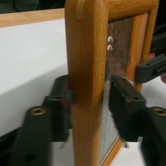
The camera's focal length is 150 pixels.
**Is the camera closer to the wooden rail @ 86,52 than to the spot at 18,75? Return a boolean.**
True

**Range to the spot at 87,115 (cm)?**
9.9 cm.

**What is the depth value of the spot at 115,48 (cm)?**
10.7 cm.

